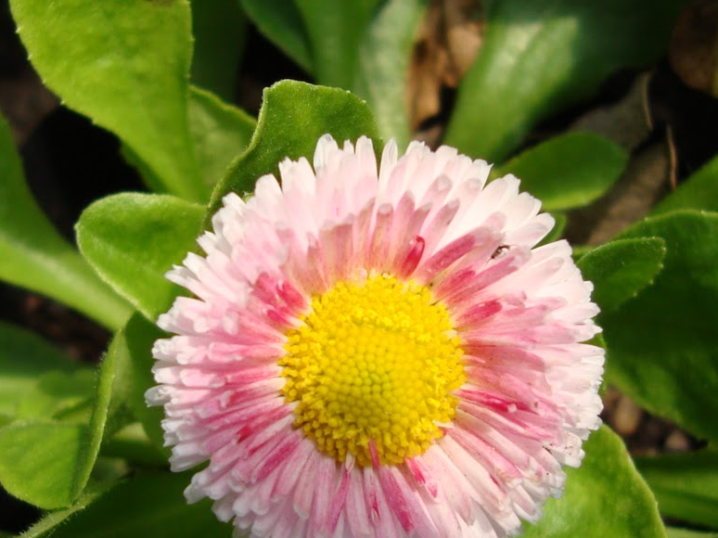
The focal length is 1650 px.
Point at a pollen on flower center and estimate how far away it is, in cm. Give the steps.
Position in the image: (373, 371)
Edge pixels: (352, 456), (395, 277)
Apparent size = sqrt((395 - 352)**2 + (456 - 277)**2) = 184 px
Actual size ~ 1.5 cm
Depth = focal length * actual size / apparent size = 1650 * 1.5 / 184 = 13.5 cm
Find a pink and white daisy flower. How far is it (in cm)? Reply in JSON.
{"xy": [380, 364], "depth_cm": 13.6}
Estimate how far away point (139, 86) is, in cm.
17.1
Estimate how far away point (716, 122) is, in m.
0.20
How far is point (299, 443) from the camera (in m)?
0.14
